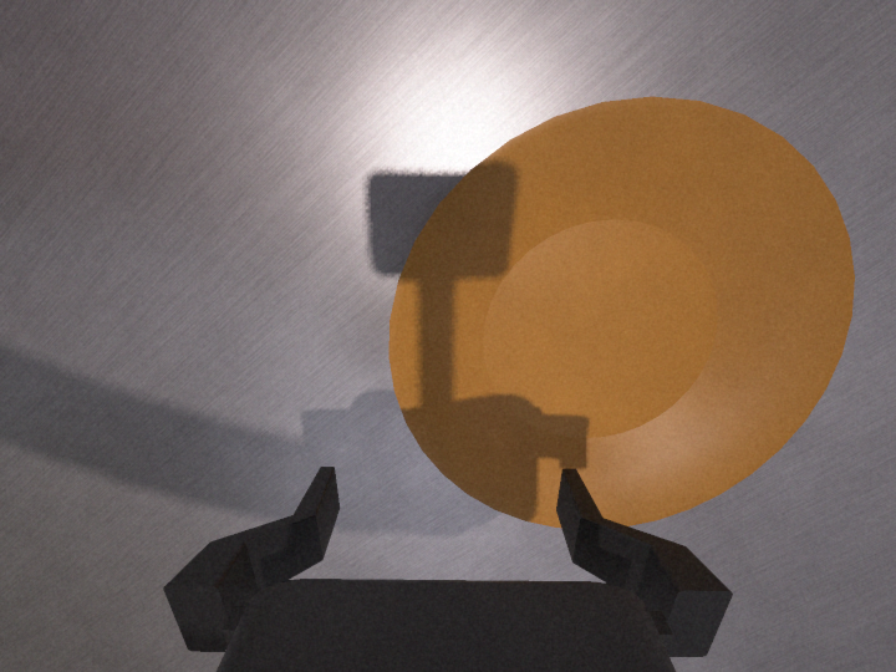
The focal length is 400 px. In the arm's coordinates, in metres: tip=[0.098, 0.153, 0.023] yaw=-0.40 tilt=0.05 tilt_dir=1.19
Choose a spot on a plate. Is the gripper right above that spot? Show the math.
Plate: pixel (621, 310)
Spot straight below the gripper: (448, 424)
Gap right in the picture ~ 0.074 m
Gap up in the picture ~ 0.050 m
Picture right, in the arm's axes = (cos(yaw), sin(yaw)) = (cos(-0.40), sin(-0.40)) = (0.921, -0.389)
Picture up, in the arm's axes = (-sin(yaw), cos(yaw)) = (0.389, 0.921)
Move = gap right * picture right + gap up * picture up = 0.074 * (0.921, -0.389) + 0.050 * (0.389, 0.921) = (0.088, 0.017) m
Goal = tip + move = (0.098, 0.153) + (0.088, 0.017) = (0.186, 0.170) m
Distance to move = sqrt(0.088**2 + 0.017**2) = 0.090 m
Lined up (within 0.02 m)? 0.090 >= 0.02, so no
